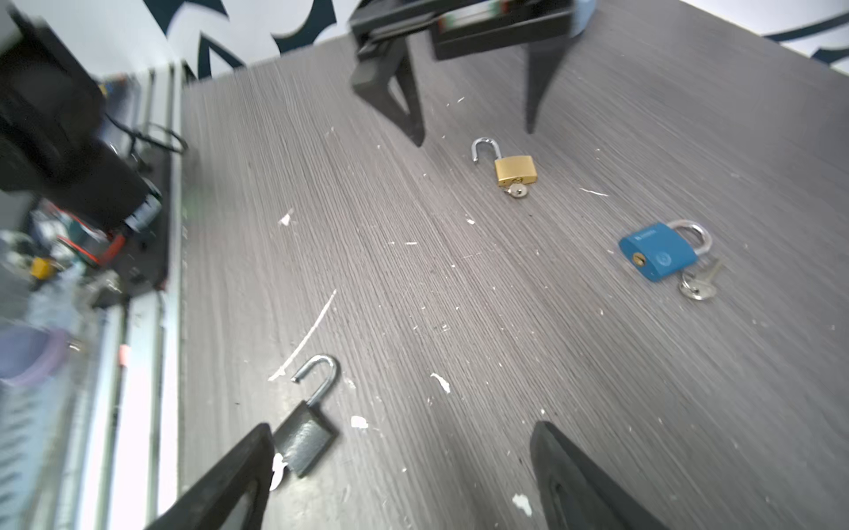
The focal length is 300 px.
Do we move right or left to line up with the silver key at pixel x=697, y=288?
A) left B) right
B)
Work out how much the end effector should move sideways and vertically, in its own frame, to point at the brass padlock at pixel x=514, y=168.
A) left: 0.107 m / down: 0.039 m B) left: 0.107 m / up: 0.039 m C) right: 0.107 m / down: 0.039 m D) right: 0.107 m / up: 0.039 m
D)
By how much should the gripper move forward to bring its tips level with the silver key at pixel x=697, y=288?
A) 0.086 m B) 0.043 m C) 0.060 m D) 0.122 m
D)
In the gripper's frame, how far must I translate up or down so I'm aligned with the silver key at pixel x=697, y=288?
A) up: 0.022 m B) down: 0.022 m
B)
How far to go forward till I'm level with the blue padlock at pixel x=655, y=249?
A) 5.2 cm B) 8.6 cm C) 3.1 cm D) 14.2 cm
D)
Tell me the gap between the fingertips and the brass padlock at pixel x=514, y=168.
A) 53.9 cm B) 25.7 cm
B)
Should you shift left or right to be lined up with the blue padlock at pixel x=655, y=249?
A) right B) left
A)
